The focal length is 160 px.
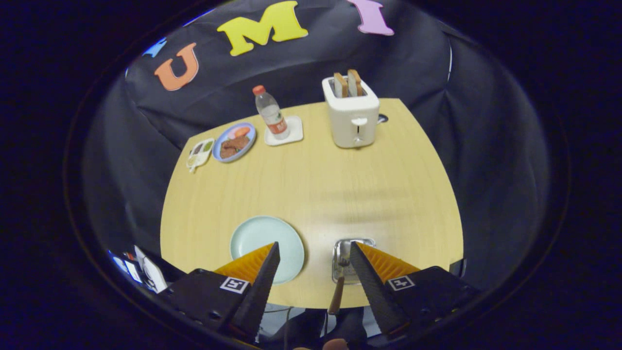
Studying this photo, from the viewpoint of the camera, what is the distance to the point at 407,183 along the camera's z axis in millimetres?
368

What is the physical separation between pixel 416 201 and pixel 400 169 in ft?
0.367

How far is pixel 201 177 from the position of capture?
49.9 cm

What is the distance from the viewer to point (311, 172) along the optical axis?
1.428 ft

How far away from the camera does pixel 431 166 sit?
1.228 feet

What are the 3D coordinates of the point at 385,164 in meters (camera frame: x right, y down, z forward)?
(0.196, -0.045, 0.408)

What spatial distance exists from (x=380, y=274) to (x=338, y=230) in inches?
10.63

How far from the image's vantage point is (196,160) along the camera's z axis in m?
0.528

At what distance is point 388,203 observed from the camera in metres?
0.353

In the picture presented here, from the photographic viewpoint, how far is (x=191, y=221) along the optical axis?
405mm

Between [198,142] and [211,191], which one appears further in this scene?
[198,142]

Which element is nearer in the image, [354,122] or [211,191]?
[354,122]

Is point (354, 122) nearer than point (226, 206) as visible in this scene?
Yes

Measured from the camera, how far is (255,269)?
88 mm

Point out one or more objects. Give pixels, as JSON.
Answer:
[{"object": "wire holder", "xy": [340, 245]}, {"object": "utensil", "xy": [338, 284]}]

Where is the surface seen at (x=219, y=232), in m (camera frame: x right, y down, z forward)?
(-0.285, 0.184, 0.376)

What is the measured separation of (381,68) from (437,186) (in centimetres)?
61.3

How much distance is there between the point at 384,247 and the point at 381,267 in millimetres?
256
